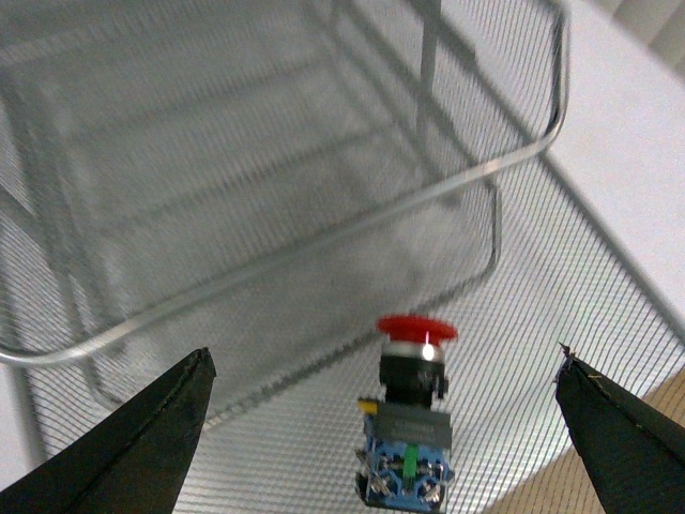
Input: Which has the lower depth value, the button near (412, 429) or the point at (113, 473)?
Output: the point at (113, 473)
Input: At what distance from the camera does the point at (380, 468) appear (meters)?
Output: 0.159 m
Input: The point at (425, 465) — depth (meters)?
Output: 0.157 m
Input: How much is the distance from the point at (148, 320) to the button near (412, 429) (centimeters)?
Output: 11.1 cm
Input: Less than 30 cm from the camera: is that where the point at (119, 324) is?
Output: yes
